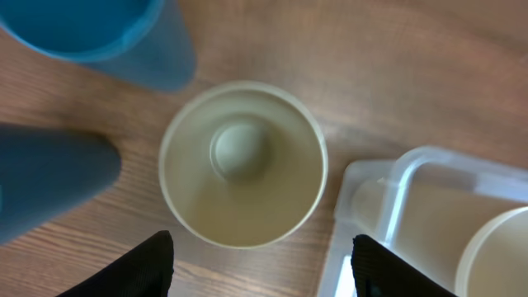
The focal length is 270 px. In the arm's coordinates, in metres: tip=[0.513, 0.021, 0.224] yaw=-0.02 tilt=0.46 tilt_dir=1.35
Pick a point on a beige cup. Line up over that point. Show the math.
Beige cup: pixel (244, 157)
Going straight down, the gripper lands at: (246, 179)
Error right in the picture ~ -0.001 m
Error up in the picture ~ 0.022 m
Picture right, in the arm's axes = (cos(yaw), sin(yaw)) = (cos(-0.02), sin(-0.02)) = (1.000, -0.020)
Picture up, in the arm's axes = (-sin(yaw), cos(yaw)) = (0.020, 1.000)
Move = error right * picture right + error up * picture up = -0.001 * (1.000, -0.020) + 0.022 * (0.020, 1.000) = (-0.001, 0.022) m
Target = tip + move = (0.513, 0.021) + (-0.001, 0.022) = (0.512, 0.043) m
Distance to move = sqrt((-0.001)**2 + 0.022**2) = 0.022 m
Already lined up (within 0.02 m)? 0.022 >= 0.02, so no
